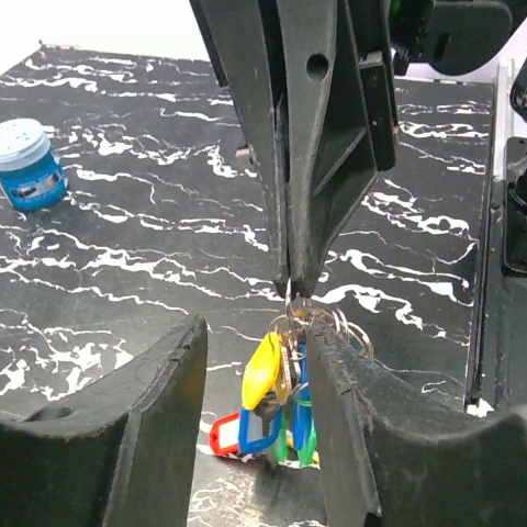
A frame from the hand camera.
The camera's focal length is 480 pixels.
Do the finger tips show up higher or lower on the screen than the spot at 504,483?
higher

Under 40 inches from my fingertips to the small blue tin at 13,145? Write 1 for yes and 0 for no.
1

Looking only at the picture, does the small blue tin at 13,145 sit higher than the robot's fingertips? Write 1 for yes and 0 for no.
1

